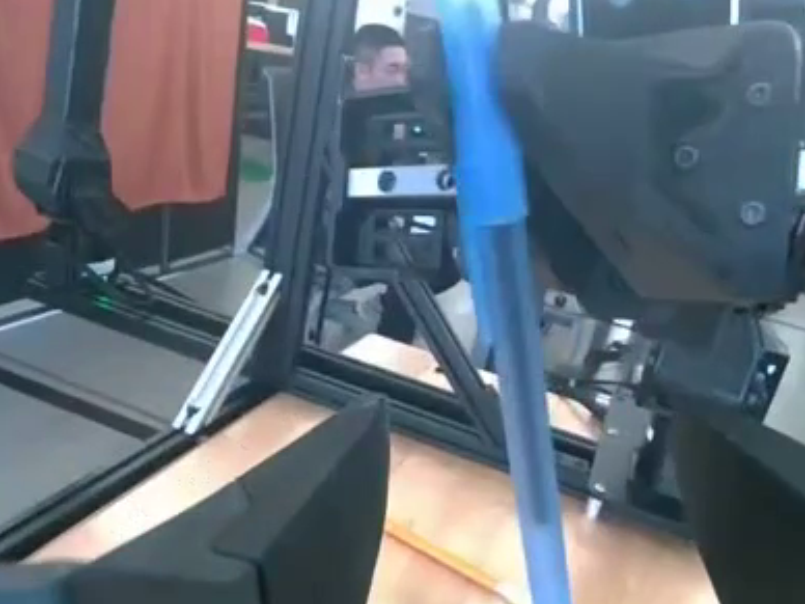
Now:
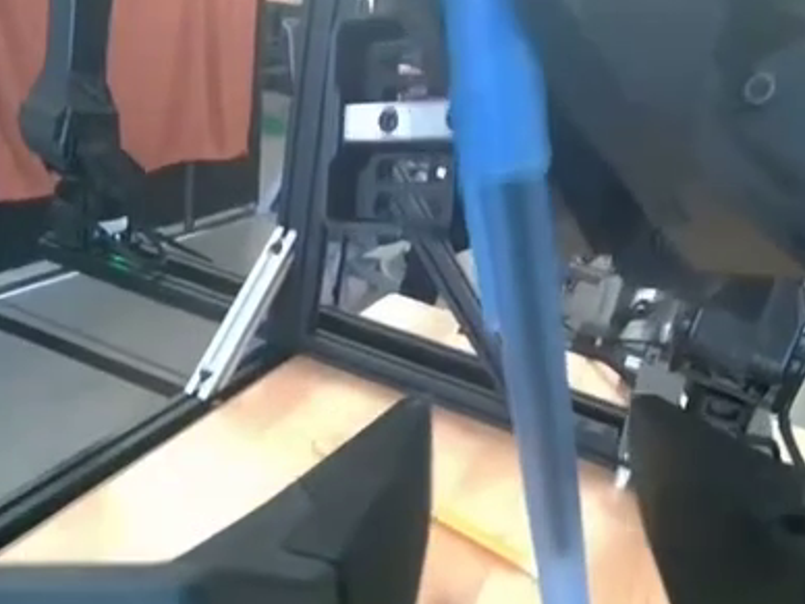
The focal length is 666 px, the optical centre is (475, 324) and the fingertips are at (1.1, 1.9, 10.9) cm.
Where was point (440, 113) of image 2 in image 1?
[432, 175]
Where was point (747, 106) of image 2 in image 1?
[677, 170]
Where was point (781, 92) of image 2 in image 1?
[702, 159]
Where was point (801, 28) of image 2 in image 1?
[716, 109]
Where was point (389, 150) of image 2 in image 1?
[385, 206]
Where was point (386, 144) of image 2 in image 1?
[384, 200]
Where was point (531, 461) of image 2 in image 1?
[518, 462]
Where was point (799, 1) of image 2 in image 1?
[715, 88]
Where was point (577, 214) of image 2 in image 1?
[550, 257]
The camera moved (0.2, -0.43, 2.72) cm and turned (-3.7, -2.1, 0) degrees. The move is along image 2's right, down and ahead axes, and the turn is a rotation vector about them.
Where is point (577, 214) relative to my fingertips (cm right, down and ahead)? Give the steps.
In image 1: (550, 257)
Lens distortion: small, but the point shifts too little to triangulate reliably
Depth: about 12.8 cm
Right of the camera = (x - centre x) * depth / focal length = (577 - 475) * 12.8 / 666 = 2.0 cm
Down from the camera = (y - centre y) * depth / focal length = (214 - 324) * 12.8 / 666 = -2.1 cm
Offset = (right, down, depth) - fingertips = (2.0, -2.1, 12.8) - (1.1, 1.9, 10.9) = (0.9, -4.0, 1.9) cm
Between the fingers? no
